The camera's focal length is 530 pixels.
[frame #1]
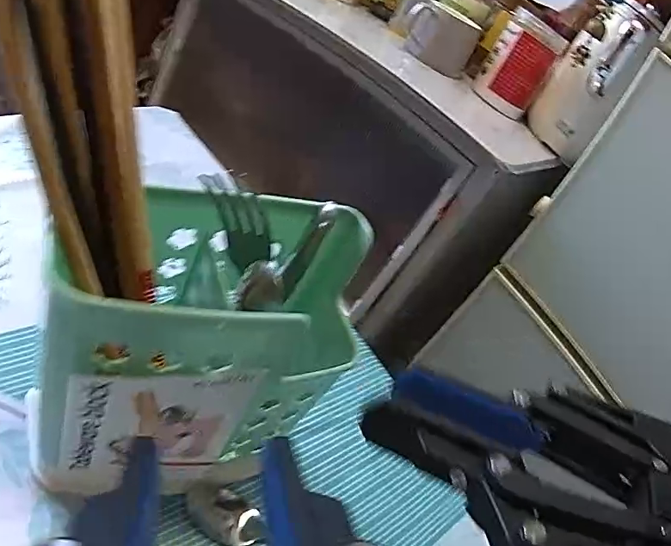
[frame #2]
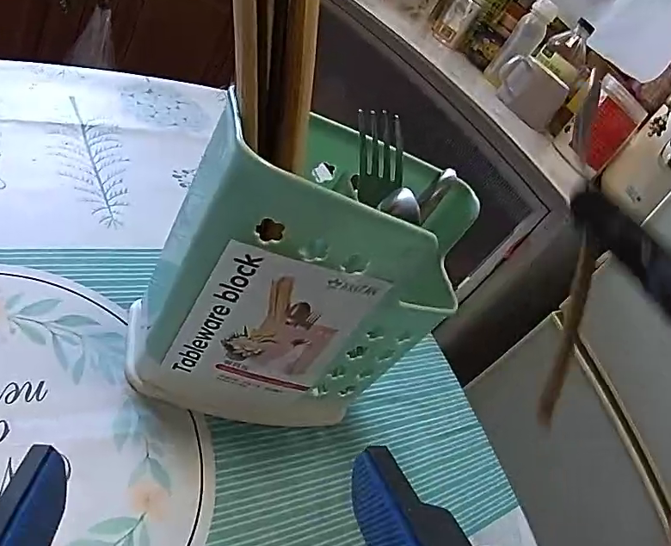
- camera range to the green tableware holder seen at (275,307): 0.211 meters
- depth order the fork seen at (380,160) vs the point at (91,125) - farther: the point at (91,125)
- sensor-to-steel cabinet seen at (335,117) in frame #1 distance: 0.713 meters
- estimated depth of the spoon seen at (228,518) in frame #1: 0.251 meters
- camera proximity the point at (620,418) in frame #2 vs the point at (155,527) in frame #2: the point at (155,527) in frame #2
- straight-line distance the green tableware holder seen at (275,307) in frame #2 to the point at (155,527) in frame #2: 0.114 meters
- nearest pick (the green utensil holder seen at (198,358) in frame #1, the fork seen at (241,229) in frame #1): the green utensil holder
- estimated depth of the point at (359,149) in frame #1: 0.708 meters
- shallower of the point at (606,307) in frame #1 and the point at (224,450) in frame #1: the point at (224,450) in frame #1
